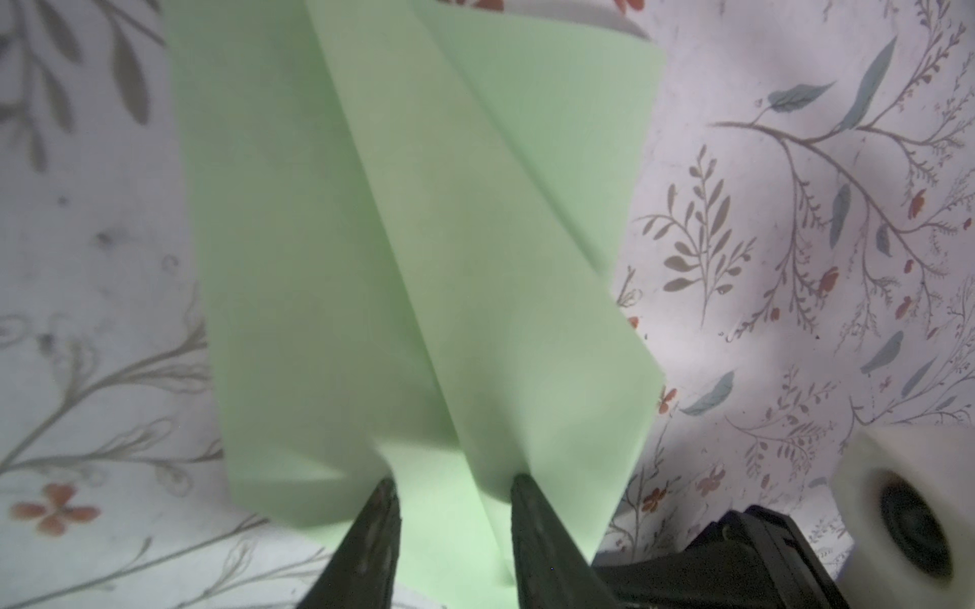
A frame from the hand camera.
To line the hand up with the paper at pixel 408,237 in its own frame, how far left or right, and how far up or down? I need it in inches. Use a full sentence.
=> In the gripper's own frame, pointing the fingers straight at the paper at pixel 408,237 calls for a shift of 0.4 inches left and 2.6 inches up.
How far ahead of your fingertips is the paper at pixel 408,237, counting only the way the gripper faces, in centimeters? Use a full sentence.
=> The forward offset of the paper at pixel 408,237 from the gripper's fingertips along the gripper's pointing direction is 1.1 centimeters.
